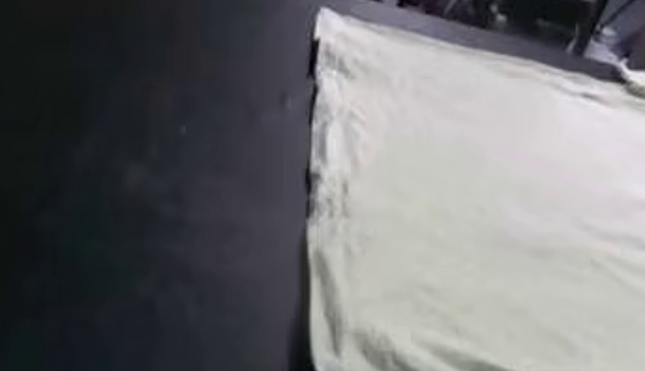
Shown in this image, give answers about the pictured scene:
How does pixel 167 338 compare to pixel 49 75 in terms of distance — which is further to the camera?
pixel 49 75

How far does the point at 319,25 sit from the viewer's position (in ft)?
1.837

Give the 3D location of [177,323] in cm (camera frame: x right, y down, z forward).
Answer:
(-5.8, 5.6, 25.2)

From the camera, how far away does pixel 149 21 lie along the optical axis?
49.8 cm

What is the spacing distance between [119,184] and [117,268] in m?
0.063

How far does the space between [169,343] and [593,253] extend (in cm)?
24.4

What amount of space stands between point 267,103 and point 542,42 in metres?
3.769

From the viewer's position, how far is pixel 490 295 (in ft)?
0.977

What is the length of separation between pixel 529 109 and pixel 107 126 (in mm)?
337

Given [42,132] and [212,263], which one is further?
[42,132]

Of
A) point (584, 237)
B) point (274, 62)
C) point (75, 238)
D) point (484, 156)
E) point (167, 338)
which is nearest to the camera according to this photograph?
point (167, 338)

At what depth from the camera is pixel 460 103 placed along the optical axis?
491 mm

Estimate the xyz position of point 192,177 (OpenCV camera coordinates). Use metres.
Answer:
(-0.068, -0.004, 0.338)

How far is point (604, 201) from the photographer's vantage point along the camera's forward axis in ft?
1.336

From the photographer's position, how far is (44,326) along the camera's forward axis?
9.35 inches

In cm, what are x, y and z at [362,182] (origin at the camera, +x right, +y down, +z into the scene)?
(2.5, -0.1, 36.6)

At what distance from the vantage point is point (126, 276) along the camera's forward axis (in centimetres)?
26.8

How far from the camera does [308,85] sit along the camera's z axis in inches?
18.40

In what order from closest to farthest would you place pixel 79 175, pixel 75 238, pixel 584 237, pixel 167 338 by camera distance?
pixel 167 338, pixel 75 238, pixel 79 175, pixel 584 237

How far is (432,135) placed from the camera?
0.434m

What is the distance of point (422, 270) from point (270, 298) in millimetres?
80

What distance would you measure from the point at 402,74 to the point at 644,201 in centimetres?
21.4
